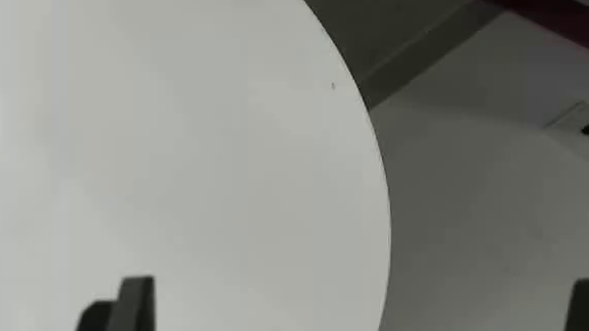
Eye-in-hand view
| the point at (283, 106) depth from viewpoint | 59.4 centimetres. |
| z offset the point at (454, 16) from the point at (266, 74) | 73.0 centimetres. |
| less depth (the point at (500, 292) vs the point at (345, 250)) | The point at (345, 250). |
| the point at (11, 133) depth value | 53.2 centimetres. |
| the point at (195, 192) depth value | 60.3 centimetres. |
